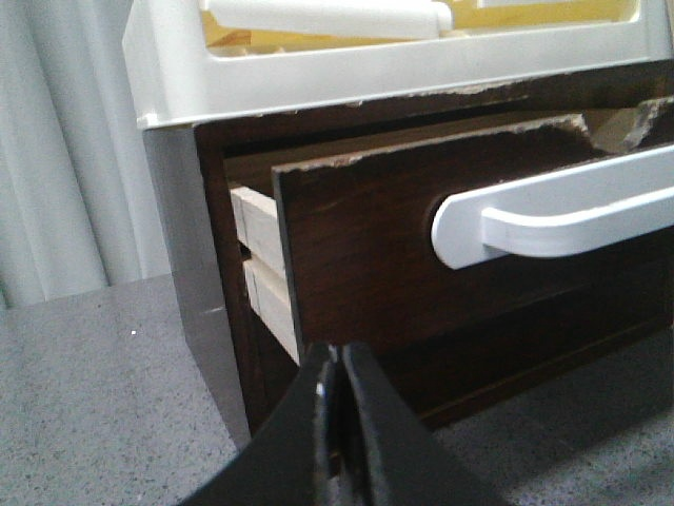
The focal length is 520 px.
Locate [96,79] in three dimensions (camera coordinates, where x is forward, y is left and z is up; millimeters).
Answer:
(669, 308, 194)

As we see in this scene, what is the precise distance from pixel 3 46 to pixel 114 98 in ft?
0.423

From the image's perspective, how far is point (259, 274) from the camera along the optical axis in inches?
9.19

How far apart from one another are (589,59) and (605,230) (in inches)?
8.00

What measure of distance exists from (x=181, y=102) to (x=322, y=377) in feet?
0.629

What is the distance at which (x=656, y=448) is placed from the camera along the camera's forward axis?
11.42 inches

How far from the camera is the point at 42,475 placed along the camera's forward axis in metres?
0.339

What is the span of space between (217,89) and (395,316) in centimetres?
13.5

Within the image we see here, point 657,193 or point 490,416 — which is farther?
point 490,416

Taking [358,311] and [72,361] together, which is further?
[72,361]

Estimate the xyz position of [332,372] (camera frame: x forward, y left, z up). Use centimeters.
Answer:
(9.6, 0.1, -2.6)

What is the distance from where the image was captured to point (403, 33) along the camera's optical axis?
28.0 cm

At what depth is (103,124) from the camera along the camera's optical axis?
2.242ft

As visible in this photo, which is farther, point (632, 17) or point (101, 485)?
point (632, 17)

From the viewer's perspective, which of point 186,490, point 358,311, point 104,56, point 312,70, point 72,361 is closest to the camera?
point 358,311

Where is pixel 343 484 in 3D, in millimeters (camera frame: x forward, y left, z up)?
(97, -1, -47)

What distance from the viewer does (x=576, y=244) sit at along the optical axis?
6.94 inches

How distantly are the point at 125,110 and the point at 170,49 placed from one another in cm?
48.8

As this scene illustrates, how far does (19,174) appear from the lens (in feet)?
2.142

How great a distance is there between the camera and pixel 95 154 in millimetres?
689

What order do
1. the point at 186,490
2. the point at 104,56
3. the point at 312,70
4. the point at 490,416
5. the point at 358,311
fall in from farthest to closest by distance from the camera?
the point at 104,56, the point at 490,416, the point at 186,490, the point at 312,70, the point at 358,311

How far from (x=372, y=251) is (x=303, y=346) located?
0.041m

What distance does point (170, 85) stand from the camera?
0.249 metres
